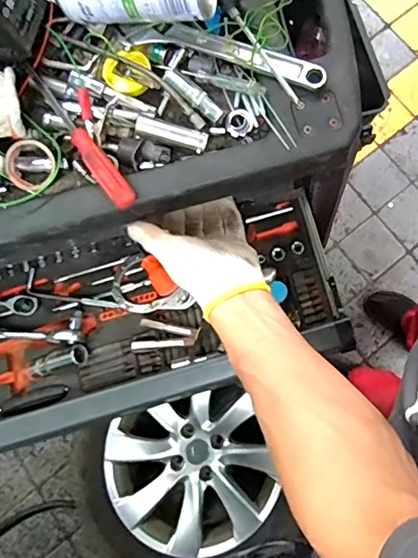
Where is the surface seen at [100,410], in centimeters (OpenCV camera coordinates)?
(-13.2, 16.2, 68.1)

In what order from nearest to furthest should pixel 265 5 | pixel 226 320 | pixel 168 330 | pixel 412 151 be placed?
pixel 226 320 → pixel 265 5 → pixel 168 330 → pixel 412 151

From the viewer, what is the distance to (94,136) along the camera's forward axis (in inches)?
21.84

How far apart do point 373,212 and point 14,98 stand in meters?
1.137

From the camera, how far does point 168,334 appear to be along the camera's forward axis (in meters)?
0.697

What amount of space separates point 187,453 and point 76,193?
0.919m

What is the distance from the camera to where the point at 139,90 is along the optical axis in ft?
1.877

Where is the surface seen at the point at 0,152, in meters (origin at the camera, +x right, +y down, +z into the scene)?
(-0.227, -0.144, 0.574)

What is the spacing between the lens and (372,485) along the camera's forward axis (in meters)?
0.353

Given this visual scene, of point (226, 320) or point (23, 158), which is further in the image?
point (23, 158)

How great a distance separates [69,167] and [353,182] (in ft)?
3.543

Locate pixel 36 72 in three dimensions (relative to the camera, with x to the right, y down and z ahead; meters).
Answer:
(-0.196, -0.240, 0.577)

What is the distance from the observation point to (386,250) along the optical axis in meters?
1.421

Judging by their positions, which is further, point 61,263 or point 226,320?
point 61,263

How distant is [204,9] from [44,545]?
1.507 metres

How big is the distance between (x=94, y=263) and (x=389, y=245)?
98.5 cm

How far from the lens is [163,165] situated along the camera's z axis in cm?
55.1

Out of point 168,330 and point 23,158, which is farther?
point 168,330

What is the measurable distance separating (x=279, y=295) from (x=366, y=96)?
354 mm

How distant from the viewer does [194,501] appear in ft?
4.266

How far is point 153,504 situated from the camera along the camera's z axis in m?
1.304

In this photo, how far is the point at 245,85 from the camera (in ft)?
1.754

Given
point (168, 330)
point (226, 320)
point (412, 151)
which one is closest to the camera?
point (226, 320)
